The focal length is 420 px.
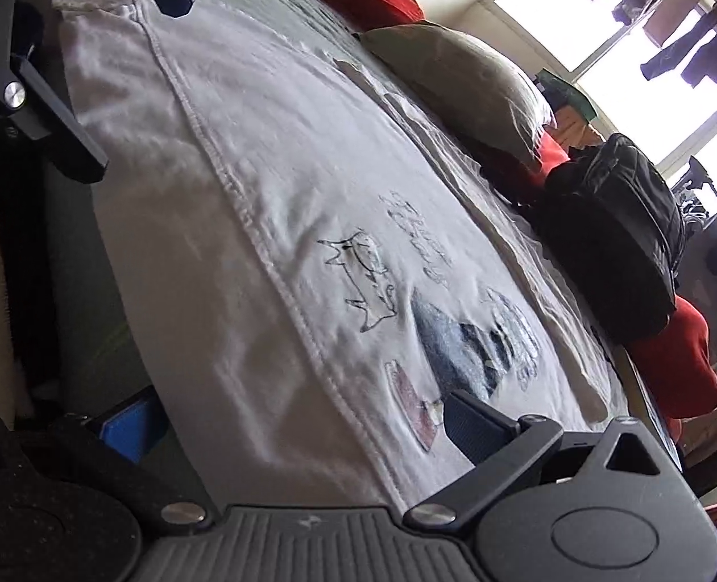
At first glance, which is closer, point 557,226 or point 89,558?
point 89,558

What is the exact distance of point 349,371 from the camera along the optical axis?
153 mm

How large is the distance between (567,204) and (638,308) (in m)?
0.22

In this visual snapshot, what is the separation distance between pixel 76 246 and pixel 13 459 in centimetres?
9.8

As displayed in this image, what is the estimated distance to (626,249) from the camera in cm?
59.2

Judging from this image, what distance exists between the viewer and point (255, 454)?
121 millimetres

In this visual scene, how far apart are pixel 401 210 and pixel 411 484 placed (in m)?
0.17

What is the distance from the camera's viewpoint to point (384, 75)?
0.65 meters

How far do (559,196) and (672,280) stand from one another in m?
0.28

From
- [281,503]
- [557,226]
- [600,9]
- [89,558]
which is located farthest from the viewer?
[600,9]

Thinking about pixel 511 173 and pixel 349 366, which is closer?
pixel 349 366

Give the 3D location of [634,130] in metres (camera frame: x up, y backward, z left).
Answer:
(0.948, -2.017, -1.690)

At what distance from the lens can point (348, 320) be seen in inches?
6.57

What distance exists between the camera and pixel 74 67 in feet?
0.49

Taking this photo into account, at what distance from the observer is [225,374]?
0.13 meters

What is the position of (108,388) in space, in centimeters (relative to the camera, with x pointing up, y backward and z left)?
(-3.3, -12.0, 8.2)

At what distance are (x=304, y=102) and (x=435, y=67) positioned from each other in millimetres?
591

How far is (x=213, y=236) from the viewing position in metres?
0.15

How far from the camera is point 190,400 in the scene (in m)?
0.12

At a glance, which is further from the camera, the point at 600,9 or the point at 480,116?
the point at 600,9

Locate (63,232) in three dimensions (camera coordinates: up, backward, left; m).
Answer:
(0.023, -0.131, 0.110)

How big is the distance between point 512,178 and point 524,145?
7.5cm

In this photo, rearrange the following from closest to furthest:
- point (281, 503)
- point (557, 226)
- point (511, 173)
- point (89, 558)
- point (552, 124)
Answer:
point (89, 558)
point (281, 503)
point (557, 226)
point (511, 173)
point (552, 124)
